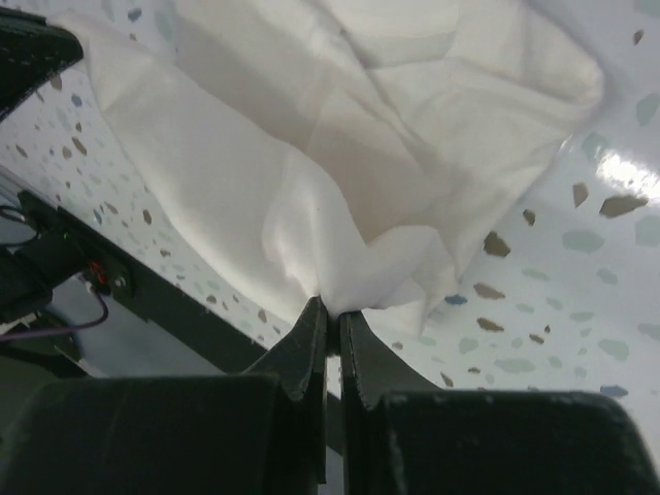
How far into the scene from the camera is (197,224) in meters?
0.17

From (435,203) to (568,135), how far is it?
0.08 m

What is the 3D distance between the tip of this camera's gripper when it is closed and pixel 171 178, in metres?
0.10

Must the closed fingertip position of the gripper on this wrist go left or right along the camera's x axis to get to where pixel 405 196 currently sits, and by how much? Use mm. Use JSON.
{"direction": "right", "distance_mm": 42}

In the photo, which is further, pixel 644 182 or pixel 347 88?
pixel 347 88

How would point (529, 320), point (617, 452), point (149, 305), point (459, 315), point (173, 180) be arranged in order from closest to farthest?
point (617, 452) → point (173, 180) → point (529, 320) → point (459, 315) → point (149, 305)

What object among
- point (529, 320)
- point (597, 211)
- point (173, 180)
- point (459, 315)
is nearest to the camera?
point (173, 180)

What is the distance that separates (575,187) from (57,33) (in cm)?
27.0

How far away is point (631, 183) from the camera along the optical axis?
0.640ft

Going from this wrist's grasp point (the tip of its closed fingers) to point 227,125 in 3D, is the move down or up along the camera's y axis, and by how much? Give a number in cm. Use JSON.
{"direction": "up", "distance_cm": 8.3}

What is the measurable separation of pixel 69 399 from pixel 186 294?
1.588ft

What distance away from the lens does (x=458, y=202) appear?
0.23 m

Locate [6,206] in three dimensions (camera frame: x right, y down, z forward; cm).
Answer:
(-44.9, -6.4, 54.3)

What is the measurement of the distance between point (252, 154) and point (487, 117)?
12.0 cm

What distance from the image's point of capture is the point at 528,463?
0.03 m

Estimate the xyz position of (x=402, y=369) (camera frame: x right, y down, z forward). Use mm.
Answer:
(13, 23, 80)

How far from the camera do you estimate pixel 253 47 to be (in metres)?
0.25

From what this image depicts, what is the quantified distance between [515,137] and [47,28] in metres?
0.23

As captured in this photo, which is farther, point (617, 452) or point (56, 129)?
point (56, 129)

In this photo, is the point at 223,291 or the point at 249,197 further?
the point at 223,291

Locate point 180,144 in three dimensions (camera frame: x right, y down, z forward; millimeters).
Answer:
(-76, -53, 195)

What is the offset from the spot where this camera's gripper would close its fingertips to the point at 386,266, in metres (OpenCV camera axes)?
(0.019, -0.013, 0.000)

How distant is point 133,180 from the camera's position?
1.323 feet

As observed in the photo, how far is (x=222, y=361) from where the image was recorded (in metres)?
0.54

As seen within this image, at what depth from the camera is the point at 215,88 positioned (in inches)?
11.02

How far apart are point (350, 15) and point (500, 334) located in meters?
0.23

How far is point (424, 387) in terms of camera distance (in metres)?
0.03
